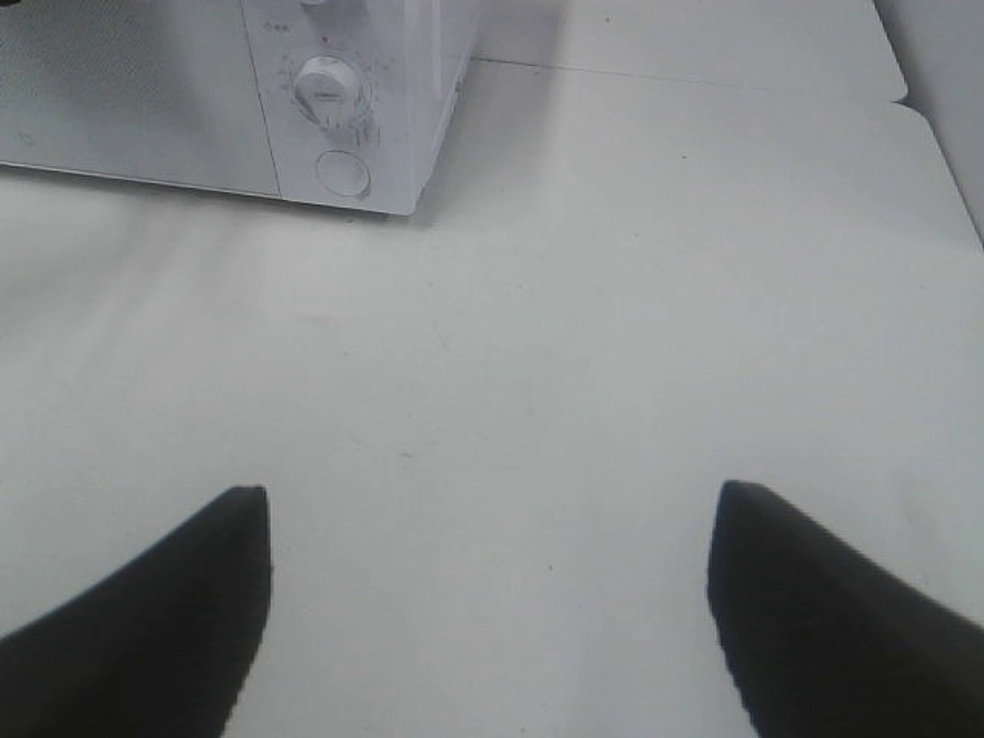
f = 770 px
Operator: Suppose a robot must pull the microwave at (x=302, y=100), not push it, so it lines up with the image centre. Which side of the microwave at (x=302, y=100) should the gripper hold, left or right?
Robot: Right
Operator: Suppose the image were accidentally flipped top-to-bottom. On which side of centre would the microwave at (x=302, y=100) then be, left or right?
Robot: Left
